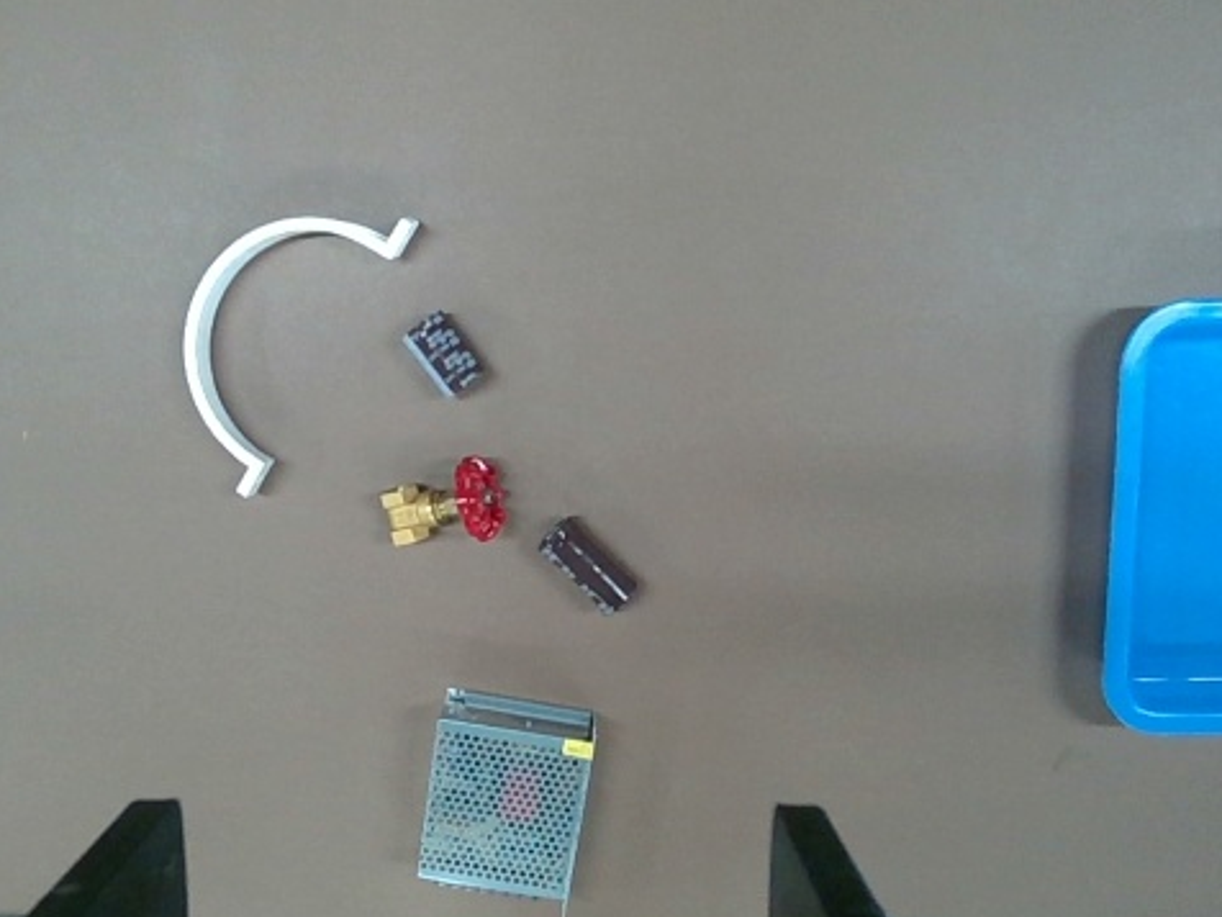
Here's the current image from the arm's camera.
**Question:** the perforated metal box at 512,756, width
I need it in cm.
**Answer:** Looks like 9.8 cm.

